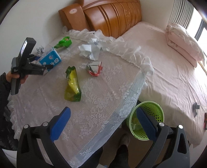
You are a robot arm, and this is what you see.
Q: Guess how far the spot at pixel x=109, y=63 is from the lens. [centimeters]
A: ~26.4 cm
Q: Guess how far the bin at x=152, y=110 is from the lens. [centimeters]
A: ~52.4 cm
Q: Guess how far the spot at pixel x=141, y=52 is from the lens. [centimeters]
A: ~26.6 cm
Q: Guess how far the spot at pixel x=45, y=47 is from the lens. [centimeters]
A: ~40.0 cm
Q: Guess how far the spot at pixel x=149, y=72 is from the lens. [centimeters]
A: ~26.0 cm
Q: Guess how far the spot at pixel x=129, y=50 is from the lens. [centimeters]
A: ~26.4 cm
